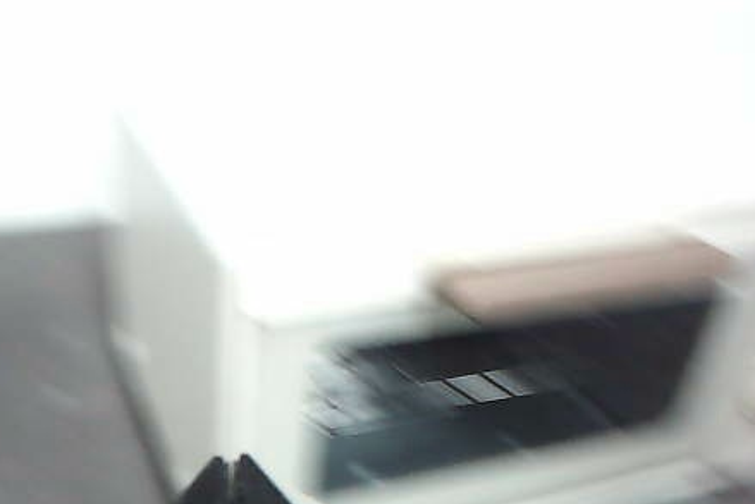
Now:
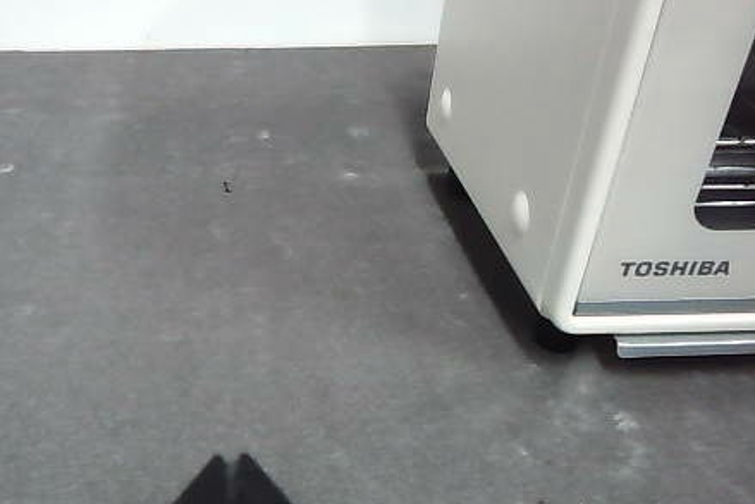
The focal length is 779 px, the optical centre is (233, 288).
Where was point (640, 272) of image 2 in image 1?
out of view
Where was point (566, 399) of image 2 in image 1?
out of view
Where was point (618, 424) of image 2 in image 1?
out of view
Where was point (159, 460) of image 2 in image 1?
out of view
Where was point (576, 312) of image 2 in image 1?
out of view
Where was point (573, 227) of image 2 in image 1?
out of view
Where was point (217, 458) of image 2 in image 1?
on the gripper
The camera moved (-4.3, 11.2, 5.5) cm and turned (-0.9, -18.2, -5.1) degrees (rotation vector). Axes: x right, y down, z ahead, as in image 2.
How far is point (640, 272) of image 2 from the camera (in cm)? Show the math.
Match in image 1: out of view, so can't triangulate
Estimated depth ≈ 29.6 cm
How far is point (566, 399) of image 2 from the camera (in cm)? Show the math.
Match in image 1: out of view, so can't triangulate
Estimated depth ≈ 31.5 cm
